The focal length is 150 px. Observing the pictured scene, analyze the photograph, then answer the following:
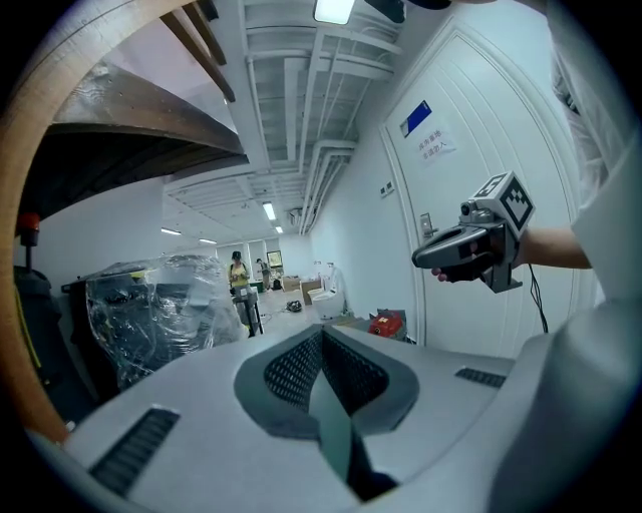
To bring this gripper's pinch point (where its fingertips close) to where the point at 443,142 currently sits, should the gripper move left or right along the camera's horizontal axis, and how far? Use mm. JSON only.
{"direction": "right", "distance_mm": 712}

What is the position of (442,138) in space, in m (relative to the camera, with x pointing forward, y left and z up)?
(0.608, -0.717, 0.674)

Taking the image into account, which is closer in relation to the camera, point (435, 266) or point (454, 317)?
point (435, 266)

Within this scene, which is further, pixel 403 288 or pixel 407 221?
pixel 403 288

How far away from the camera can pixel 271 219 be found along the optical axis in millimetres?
4287

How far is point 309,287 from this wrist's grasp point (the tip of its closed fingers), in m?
4.164

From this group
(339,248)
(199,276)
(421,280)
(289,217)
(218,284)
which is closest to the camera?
(199,276)

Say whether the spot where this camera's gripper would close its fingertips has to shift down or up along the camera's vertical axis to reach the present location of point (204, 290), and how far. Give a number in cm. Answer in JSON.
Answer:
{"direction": "down", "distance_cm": 9.9}

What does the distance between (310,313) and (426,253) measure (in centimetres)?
350.5

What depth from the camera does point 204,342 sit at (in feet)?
1.449

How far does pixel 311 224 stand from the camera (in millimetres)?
4690

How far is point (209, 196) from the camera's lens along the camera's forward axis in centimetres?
262.8

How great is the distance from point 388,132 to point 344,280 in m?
2.579

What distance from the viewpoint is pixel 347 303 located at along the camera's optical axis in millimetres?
3033

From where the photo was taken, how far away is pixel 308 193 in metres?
2.858

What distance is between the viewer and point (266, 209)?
10.910 ft

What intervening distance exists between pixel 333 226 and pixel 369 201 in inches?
61.73

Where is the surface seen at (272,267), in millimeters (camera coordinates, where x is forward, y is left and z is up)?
(5047, 1668, -484)

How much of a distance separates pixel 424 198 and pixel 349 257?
1.765m

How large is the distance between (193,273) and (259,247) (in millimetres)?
4860

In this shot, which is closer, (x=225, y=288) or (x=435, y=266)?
(x=435, y=266)

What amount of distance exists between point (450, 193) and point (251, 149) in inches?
80.15

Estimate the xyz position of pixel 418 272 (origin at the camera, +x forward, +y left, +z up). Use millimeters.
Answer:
(1051, -765, -149)

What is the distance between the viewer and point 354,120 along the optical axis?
146.6cm

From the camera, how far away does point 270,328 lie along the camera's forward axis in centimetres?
282.4

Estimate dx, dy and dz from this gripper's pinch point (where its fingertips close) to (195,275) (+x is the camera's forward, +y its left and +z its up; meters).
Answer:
(0.382, 0.505, -0.034)

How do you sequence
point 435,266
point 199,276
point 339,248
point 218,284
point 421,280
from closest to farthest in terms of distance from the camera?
point 435,266
point 199,276
point 218,284
point 421,280
point 339,248
